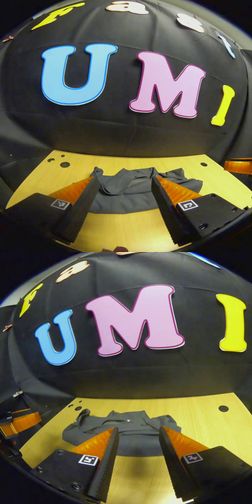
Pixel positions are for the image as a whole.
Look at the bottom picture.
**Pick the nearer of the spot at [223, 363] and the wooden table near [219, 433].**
the wooden table near [219, 433]

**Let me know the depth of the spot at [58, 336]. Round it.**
47 centimetres

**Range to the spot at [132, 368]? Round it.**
49 centimetres

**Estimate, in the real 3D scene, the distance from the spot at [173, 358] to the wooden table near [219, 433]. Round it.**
39 centimetres

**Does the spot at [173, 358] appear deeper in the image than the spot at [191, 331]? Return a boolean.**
true

